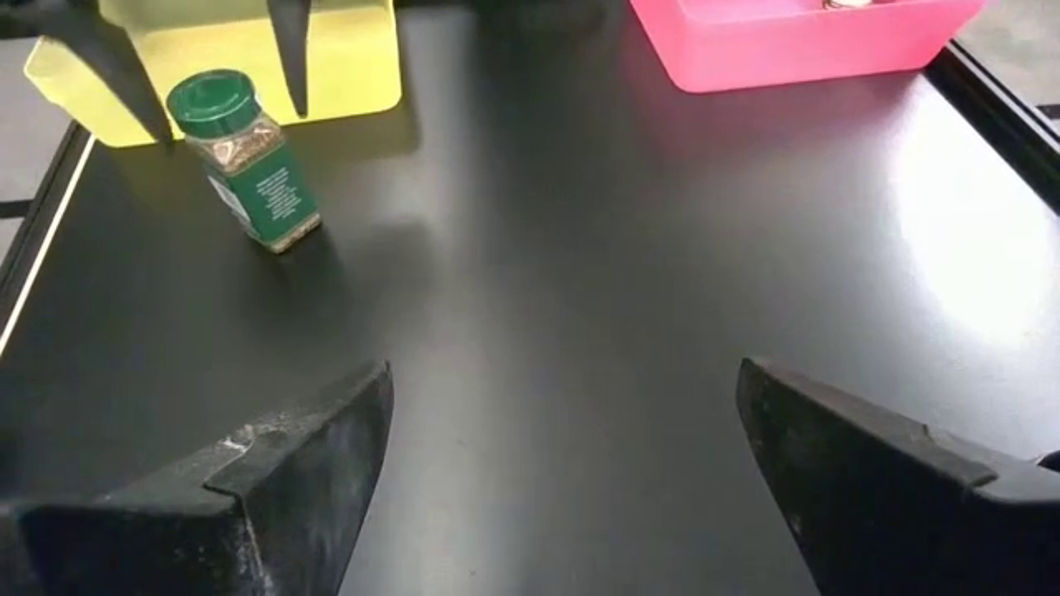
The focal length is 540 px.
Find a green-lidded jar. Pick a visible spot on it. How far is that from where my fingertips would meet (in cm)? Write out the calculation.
Where the fingertips would meet: at (579, 388), depth: about 10.9 cm
Green-lidded jar: at (234, 133), depth: about 29.1 cm
Ahead = object depth - fingertip depth = 29.1 - 10.9 = 18.2 cm
Right of the fingertips: about -16.9 cm
Down from the fingertips: about -10.7 cm
Distance = sqrt(ahead^2 + right^2 + down^2) = sqrt(18.2^2 + (-16.9)^2 + (-10.7)^2) = 27.0 cm
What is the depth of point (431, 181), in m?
0.397
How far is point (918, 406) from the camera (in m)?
0.298
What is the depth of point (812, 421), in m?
0.084
